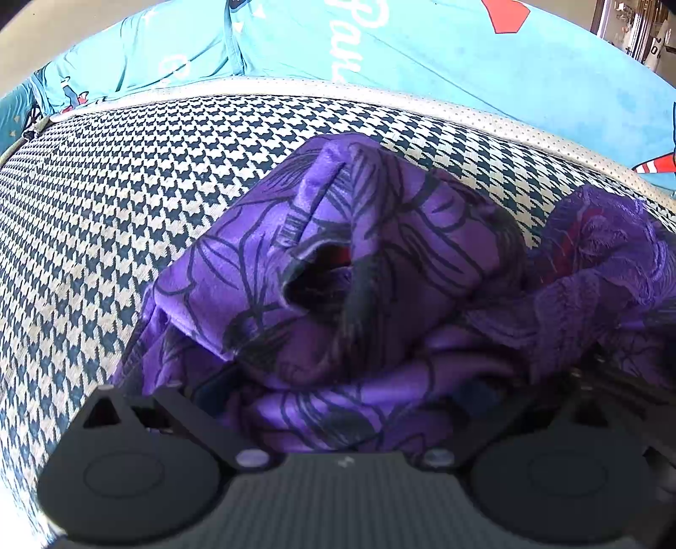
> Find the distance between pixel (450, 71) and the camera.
approximately 0.277 metres
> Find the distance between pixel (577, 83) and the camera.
approximately 0.226 metres
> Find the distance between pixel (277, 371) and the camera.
approximately 0.114 metres
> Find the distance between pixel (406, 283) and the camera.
approximately 0.117 metres
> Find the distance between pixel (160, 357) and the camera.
approximately 0.127 metres
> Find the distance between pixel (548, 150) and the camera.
approximately 0.268 metres
